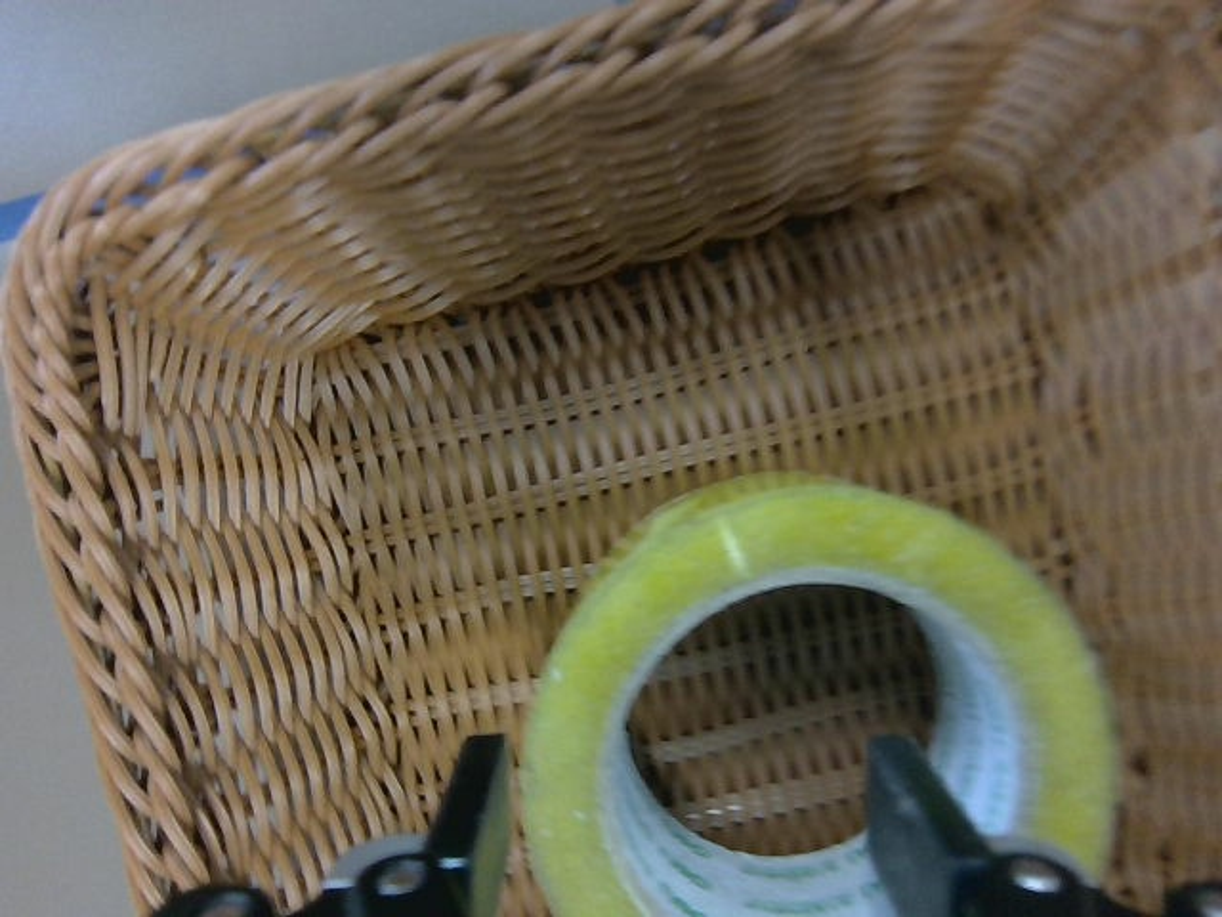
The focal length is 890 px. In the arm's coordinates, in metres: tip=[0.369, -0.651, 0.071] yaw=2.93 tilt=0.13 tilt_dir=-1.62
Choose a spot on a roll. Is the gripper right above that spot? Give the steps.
Roll: pixel (1024, 744)
Where the gripper would land: (673, 692)
Error right in the picture ~ 0.067 m
Error up in the picture ~ 0.000 m
Picture right, in the arm's axes = (cos(yaw), sin(yaw)) = (cos(2.93), sin(2.93)) = (-0.978, 0.210)
Picture up, in the arm's axes = (-sin(yaw), cos(yaw)) = (-0.210, -0.978)
Move = error right * picture right + error up * picture up = 0.067 * (-0.978, 0.210) + 0.000 * (-0.210, -0.978) = (-0.066, 0.014) m
Goal = tip + move = (0.369, -0.651) + (-0.066, 0.014) = (0.303, -0.637) m
Length of the move = sqrt((-0.066)**2 + 0.014**2) = 0.067 m
Lined up (within 0.02 m)? 0.067 >= 0.02, so no
